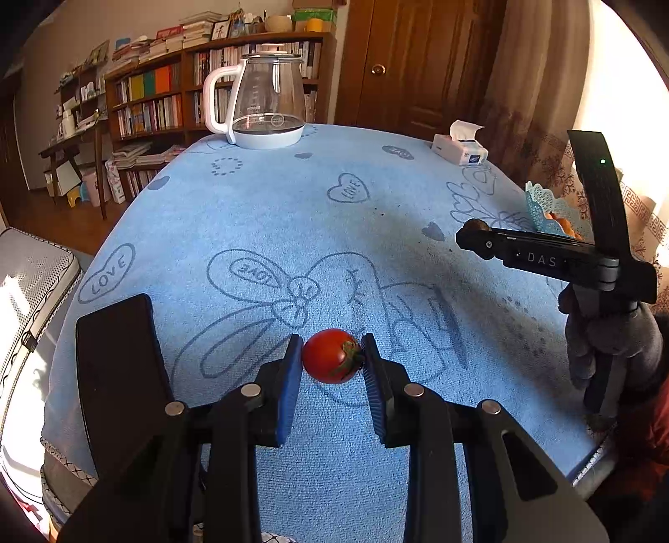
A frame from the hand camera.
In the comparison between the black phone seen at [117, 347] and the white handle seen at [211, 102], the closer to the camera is the black phone.
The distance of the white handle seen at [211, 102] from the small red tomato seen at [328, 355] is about 46.1 centimeters.
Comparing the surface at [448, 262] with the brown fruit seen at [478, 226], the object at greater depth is the surface at [448, 262].
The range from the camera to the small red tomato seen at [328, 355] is 11.1 centimeters.
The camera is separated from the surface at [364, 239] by 26.3 centimeters.
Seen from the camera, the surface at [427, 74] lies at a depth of 102.0 centimeters.
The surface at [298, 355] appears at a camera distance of 11.1 centimeters.
